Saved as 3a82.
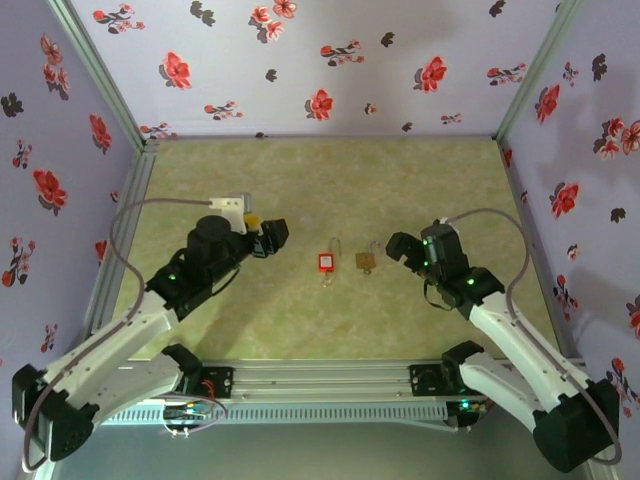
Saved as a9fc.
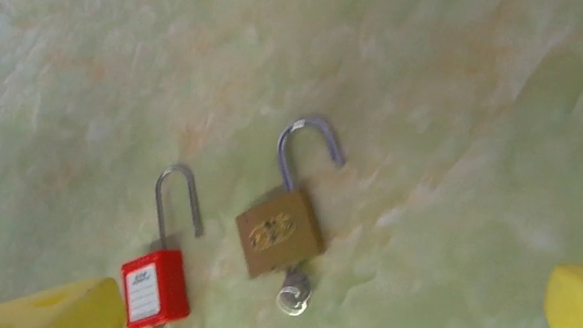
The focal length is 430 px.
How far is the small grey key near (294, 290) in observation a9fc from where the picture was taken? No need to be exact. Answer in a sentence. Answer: Relative to the camera, the small grey key near (294, 290) in observation a9fc sits at a depth of 0.25 m.
